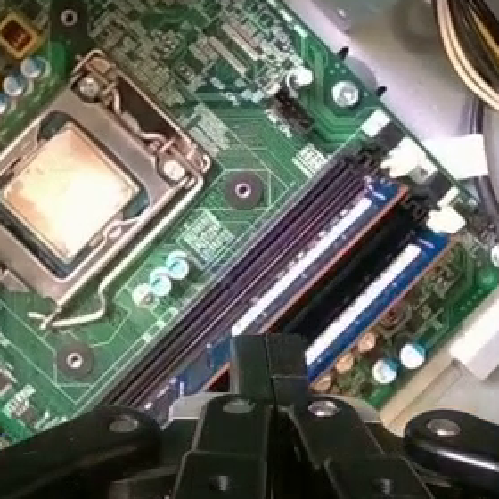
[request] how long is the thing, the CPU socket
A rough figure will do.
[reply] 0.07 metres.
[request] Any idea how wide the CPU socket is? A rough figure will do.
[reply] 0.05 metres.
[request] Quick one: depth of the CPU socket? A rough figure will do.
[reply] 0.21 metres.
